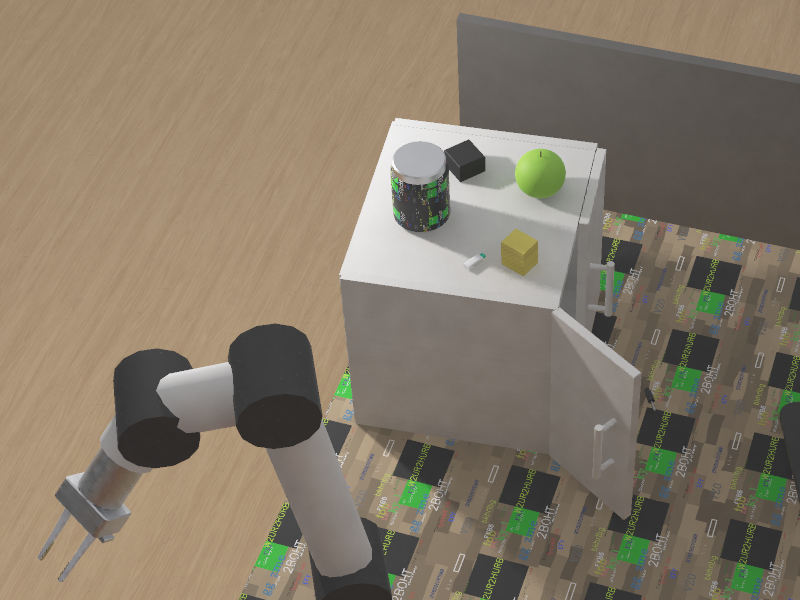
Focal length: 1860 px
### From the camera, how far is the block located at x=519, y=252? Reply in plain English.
Around 2.50 m.

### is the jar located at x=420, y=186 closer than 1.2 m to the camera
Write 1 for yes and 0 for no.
0

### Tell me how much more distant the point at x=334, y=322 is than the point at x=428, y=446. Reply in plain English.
Depth difference is 1.26 m.

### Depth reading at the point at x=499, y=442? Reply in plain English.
The camera is 2.73 m from the point at x=499, y=442.

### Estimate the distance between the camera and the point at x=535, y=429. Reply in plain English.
About 2.69 m.

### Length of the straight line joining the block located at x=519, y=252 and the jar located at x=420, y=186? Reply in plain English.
I get 0.16 m.

